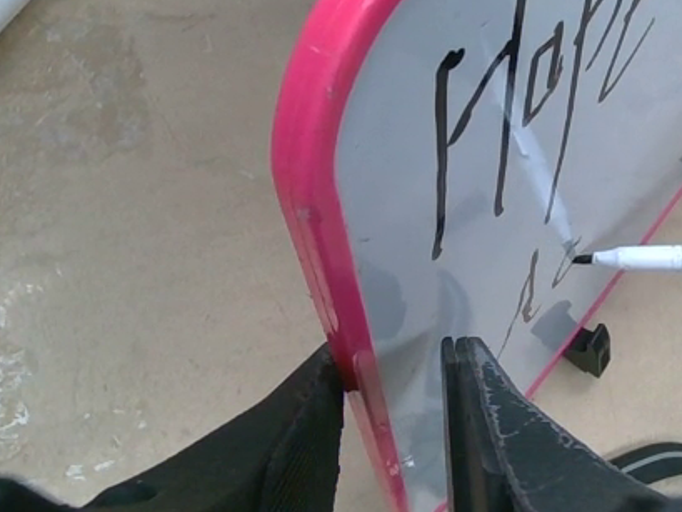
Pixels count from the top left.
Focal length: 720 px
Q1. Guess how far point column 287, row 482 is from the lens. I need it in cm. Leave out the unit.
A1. 8.5

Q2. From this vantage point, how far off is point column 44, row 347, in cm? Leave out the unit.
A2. 32.0

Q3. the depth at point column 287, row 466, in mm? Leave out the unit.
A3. 87

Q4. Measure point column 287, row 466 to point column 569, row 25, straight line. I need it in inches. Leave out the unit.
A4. 3.3

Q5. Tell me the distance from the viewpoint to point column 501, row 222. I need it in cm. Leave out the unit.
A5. 14.8

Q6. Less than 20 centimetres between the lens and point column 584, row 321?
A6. No.

